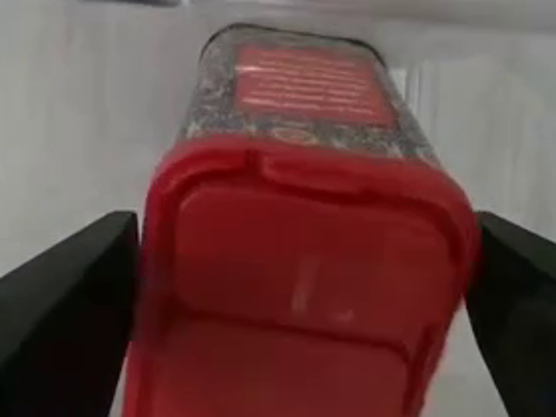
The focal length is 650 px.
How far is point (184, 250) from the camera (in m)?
0.088
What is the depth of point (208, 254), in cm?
8.8
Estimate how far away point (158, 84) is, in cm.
16.8
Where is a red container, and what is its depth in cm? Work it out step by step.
Position in the image: (311, 244)
Opposite edges: (145, 248), (466, 285)
Apparent span = sqrt((466 - 145)^2 + (285 - 248)^2) = 323 px
Real span ≈ 4.5 cm
Distance from the camera = focal length * real span / apparent span = 650 * 4.5 / 323 = 9.1 cm
